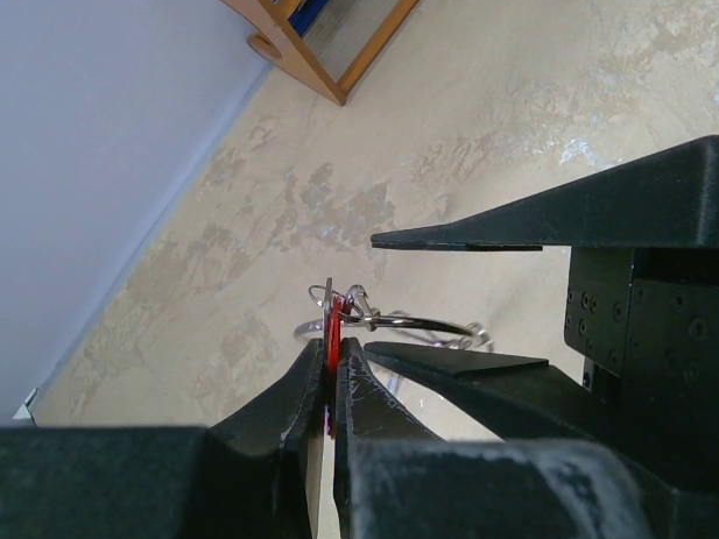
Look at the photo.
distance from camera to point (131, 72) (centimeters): 56.0
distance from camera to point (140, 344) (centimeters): 64.9
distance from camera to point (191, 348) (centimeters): 60.6
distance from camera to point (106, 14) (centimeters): 50.7
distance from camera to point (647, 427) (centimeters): 11.4
